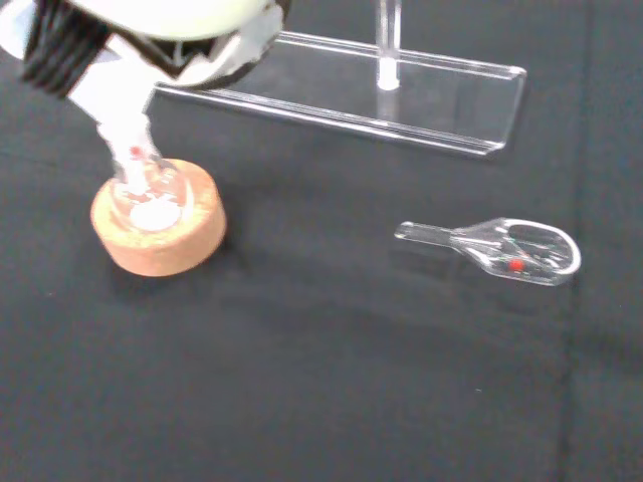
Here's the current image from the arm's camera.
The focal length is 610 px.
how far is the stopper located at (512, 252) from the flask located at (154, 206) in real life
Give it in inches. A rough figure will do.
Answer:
9 inches
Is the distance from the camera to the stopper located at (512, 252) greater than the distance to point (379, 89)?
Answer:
no
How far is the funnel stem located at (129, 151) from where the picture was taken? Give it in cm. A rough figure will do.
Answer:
35 centimeters
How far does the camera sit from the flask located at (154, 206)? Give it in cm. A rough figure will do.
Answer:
38 centimeters
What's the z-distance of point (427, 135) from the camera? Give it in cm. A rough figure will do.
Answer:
46 centimeters
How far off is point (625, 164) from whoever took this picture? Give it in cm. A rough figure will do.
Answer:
43 centimeters
